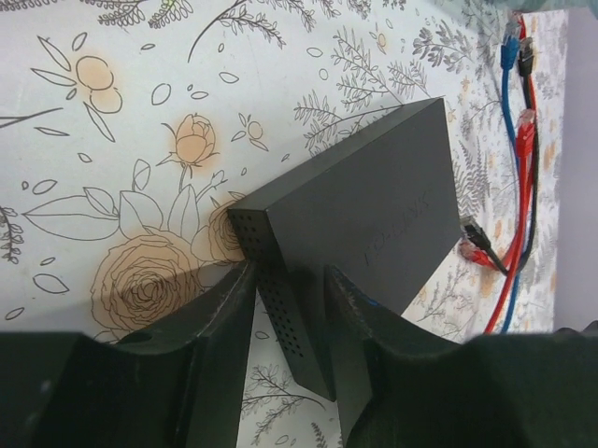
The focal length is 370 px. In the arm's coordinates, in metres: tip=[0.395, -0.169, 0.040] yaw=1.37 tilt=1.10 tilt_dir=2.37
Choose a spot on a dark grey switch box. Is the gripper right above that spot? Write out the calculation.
Dark grey switch box: pixel (368, 207)
Spot straight below the gripper: (288, 271)
Gap right in the picture: about 0.044 m
Gap up in the picture: about 0.026 m
Picture right, in the arm's axes = (cos(yaw), sin(yaw)) = (cos(1.37), sin(1.37)) = (0.199, 0.980)
Picture up, in the arm's axes = (-sin(yaw), cos(yaw)) = (-0.980, 0.199)
Move = gap right * picture right + gap up * picture up = 0.044 * (0.199, 0.980) + 0.026 * (-0.980, 0.199) = (-0.017, 0.048) m
Target = tip + move = (0.395, -0.169) + (-0.017, 0.048) = (0.378, -0.121) m
Length of the move = sqrt((-0.017)^2 + 0.048^2) = 0.051 m
Lined up (within 0.02 m)? 0.051 >= 0.02, so no
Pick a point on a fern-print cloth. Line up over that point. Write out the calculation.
Fern-print cloth: pixel (148, 112)
Spot straight below the gripper: (288, 271)
Gap right in the picture: about -0.050 m
Gap up in the picture: about 0.057 m
Picture right, in the arm's axes = (cos(yaw), sin(yaw)) = (cos(1.37), sin(1.37)) = (0.199, 0.980)
Picture up, in the arm's axes = (-sin(yaw), cos(yaw)) = (-0.980, 0.199)
Move = gap right * picture right + gap up * picture up = -0.050 * (0.199, 0.980) + 0.057 * (-0.980, 0.199) = (-0.066, -0.038) m
Target = tip + move = (0.395, -0.169) + (-0.066, -0.038) = (0.329, -0.207) m
Length of the move = sqrt((-0.066)^2 + (-0.038)^2) = 0.076 m
Already lined up (within 0.02 m)? 0.076 >= 0.02, so no
